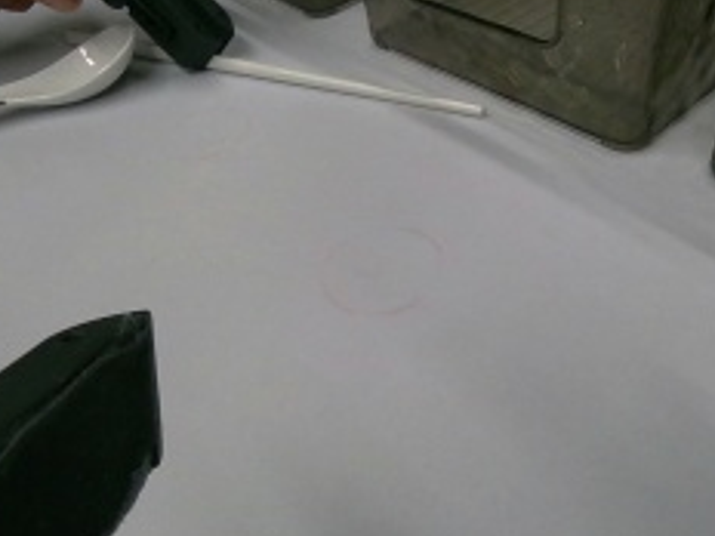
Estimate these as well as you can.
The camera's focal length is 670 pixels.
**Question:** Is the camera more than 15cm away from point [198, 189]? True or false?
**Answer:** True.

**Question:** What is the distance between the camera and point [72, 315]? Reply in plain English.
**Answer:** Point [72, 315] sits about 23cm away.

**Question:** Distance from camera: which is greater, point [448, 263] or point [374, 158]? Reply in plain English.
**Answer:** Point [374, 158] is farther.

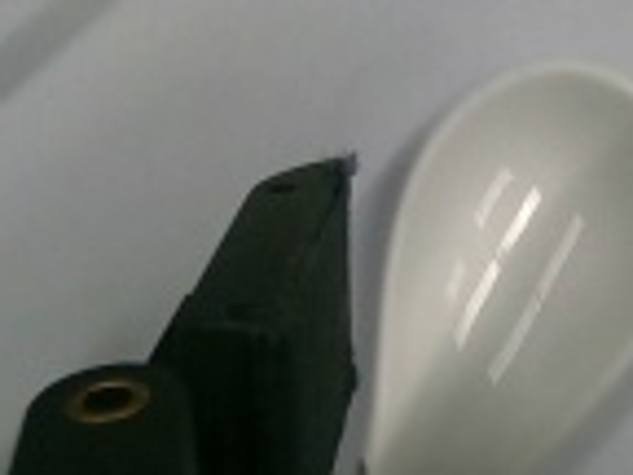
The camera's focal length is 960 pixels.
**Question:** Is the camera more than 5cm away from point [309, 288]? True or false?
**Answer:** True.

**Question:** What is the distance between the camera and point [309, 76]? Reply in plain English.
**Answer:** Point [309, 76] sits about 17cm away.

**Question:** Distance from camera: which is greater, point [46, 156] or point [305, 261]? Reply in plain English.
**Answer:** Point [46, 156] is farther.

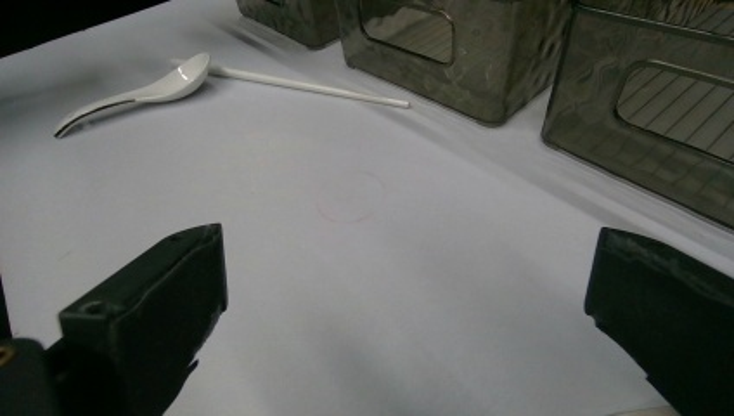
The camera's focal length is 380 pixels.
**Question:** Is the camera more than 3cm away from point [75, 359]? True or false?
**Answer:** True.

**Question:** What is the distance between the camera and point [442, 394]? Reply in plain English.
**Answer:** Point [442, 394] sits about 14cm away.

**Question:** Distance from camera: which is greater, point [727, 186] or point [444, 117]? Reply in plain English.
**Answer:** Point [444, 117] is farther.

